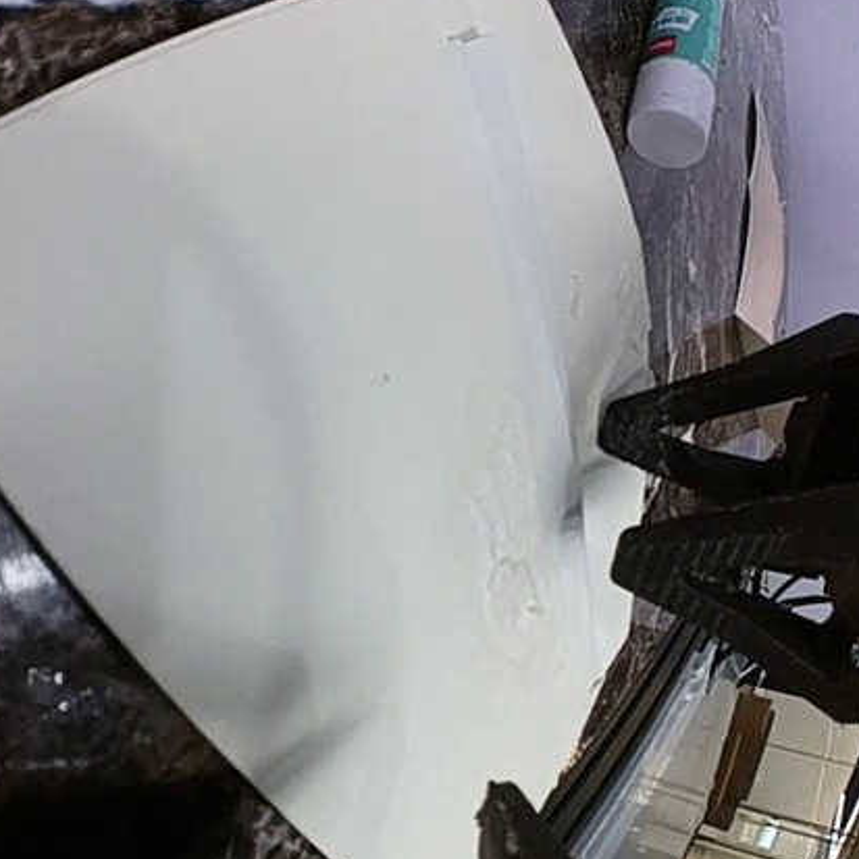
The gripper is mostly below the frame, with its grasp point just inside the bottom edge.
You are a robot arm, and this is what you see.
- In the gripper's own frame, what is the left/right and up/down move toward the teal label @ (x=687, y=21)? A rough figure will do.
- Right 10 centimeters and up 13 centimeters
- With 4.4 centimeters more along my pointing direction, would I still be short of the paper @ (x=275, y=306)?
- No
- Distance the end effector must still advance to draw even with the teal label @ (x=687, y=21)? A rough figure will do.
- About 15 centimeters
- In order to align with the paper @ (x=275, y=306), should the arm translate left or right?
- Left
